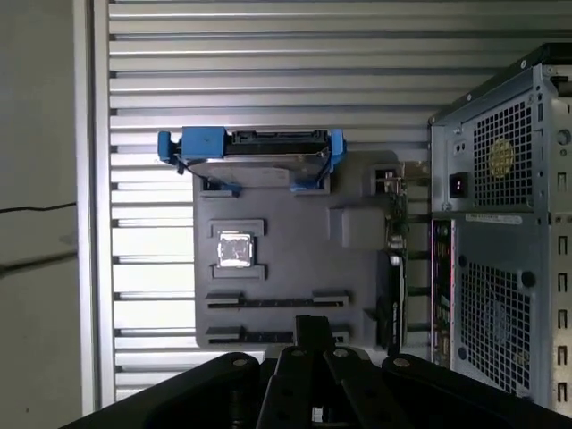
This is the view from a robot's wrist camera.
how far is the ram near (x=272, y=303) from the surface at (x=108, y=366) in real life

~19.3 cm.

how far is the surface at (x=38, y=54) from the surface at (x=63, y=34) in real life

~10.8 cm.

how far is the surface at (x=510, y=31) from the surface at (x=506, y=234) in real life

~26.1 cm.

